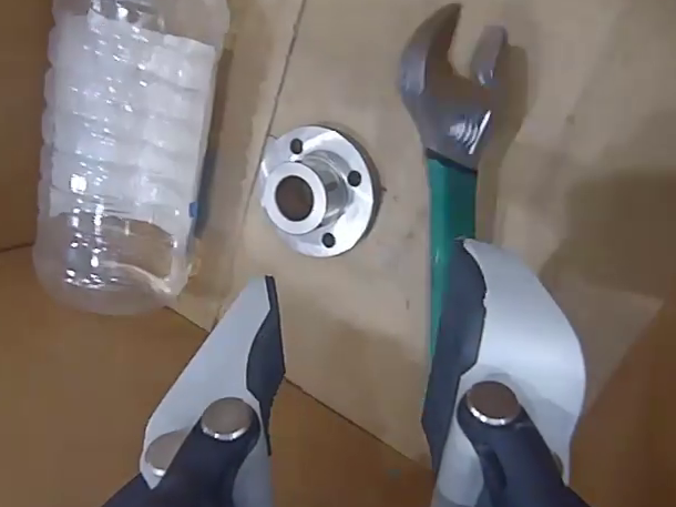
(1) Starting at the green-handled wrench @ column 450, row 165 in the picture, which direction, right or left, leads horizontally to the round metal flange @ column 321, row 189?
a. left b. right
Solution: a
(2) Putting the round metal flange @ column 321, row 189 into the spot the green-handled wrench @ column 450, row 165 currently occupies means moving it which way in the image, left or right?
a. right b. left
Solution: a
